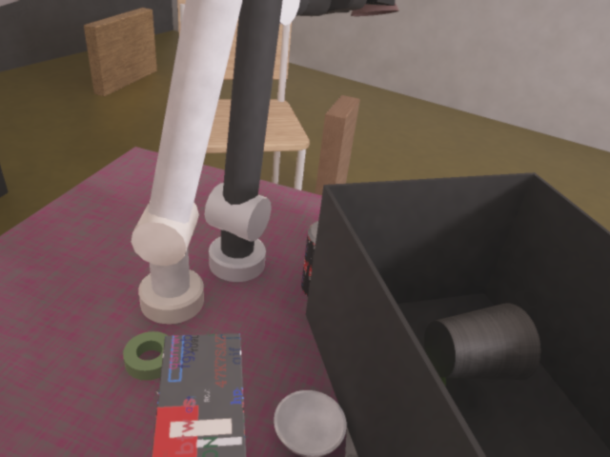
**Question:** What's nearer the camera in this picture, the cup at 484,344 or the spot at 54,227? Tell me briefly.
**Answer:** It's the cup at 484,344.

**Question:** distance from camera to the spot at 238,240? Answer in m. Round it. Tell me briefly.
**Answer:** About 0.73 m from the camera.

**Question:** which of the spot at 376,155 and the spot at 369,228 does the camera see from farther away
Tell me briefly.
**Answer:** The more distant is the spot at 376,155.

